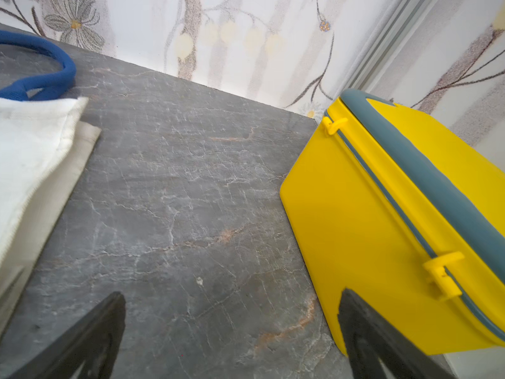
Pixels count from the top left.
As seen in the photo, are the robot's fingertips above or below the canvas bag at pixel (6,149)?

Below.

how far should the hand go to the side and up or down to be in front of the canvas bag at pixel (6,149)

Left: 8.2 inches, up: 1.1 inches.

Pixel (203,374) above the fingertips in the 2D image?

Nope.

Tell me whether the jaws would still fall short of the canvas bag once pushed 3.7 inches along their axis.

Yep.

